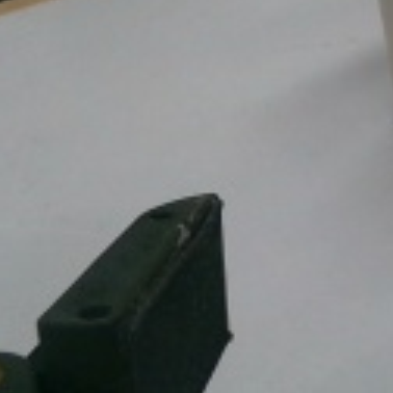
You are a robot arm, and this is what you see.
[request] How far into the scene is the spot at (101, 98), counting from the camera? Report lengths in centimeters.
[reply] ~36.4 cm
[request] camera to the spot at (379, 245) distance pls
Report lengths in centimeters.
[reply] ~24.2 cm
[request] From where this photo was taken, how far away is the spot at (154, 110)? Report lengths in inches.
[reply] ~13.6 in
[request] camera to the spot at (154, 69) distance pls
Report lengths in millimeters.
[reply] ~376 mm
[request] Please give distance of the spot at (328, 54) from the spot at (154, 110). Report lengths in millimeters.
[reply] ~93 mm
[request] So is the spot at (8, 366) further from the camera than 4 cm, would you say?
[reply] Yep
